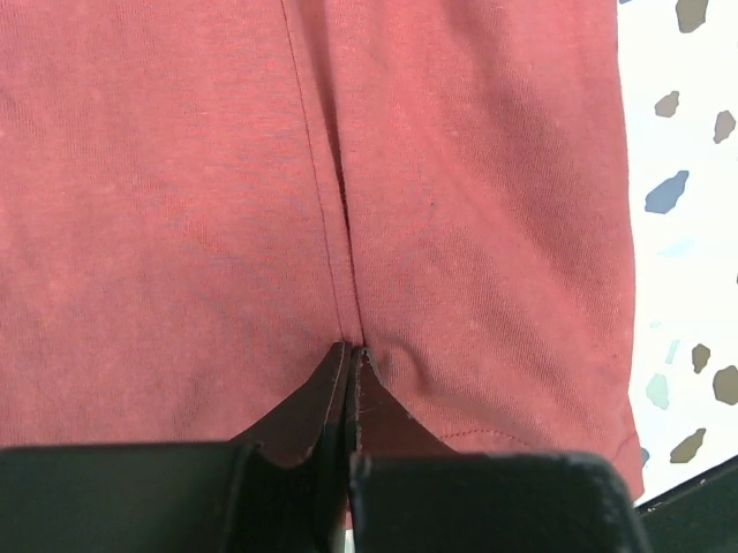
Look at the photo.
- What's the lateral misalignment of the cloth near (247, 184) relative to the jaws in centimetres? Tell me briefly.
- About 3.2 centimetres to the left.
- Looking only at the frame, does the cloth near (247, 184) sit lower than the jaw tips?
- No.
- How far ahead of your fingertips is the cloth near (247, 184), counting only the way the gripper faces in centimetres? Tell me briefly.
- It's 3.5 centimetres.
